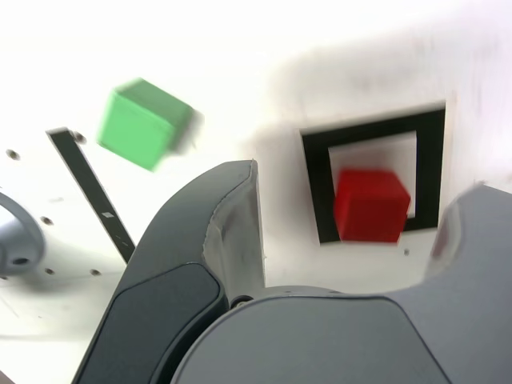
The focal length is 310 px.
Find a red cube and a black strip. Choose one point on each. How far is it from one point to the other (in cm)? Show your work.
Red cube: pixel (370, 206), depth ≈ 20.7 cm
Black strip: pixel (87, 193), depth ≈ 26.8 cm
Gap across the image ≈ 22.1 cm
Depth gap = 26.8 − 20.7 = 6.1 cm
Straight-line distance = √(gap across the image² + depth gap²) = √(22.1² + 6.1²) = 22.9 cm
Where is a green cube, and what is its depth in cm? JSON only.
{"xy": [143, 123], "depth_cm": 18.9}
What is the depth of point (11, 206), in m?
0.277
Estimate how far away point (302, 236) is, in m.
0.274
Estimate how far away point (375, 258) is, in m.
0.280
